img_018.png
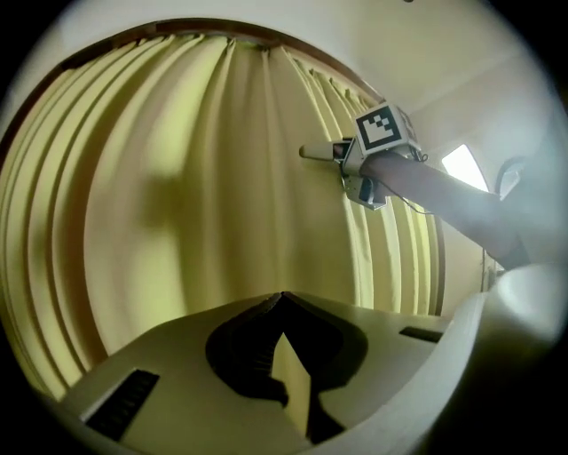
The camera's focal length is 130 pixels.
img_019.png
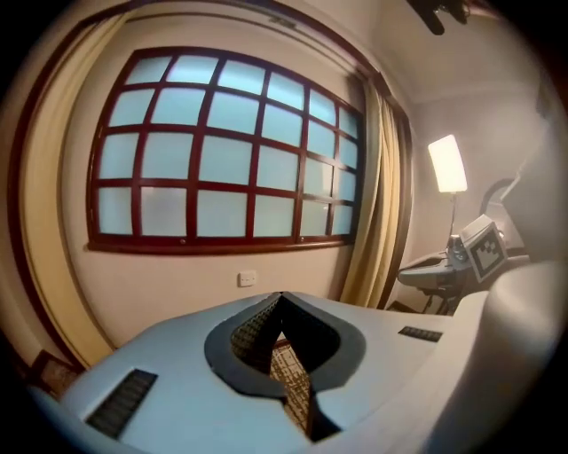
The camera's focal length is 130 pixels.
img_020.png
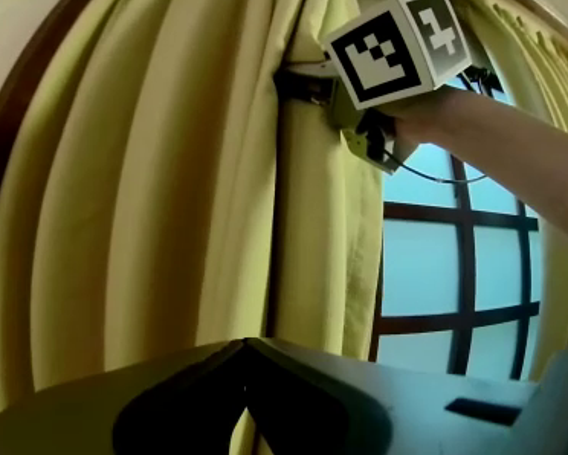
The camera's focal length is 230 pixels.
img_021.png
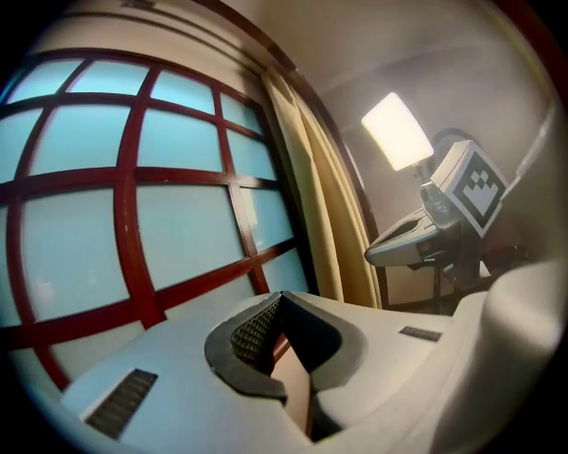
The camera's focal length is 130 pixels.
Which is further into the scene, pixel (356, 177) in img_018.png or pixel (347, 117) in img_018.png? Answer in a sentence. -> Pixel (347, 117) in img_018.png lies farther out.
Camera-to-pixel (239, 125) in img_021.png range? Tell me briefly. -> About 48.1 centimeters from the camera.
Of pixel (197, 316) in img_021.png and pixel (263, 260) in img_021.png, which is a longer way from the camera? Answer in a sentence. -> I think pixel (263, 260) in img_021.png.
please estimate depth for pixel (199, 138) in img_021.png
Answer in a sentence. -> It's 33.4 centimeters away.
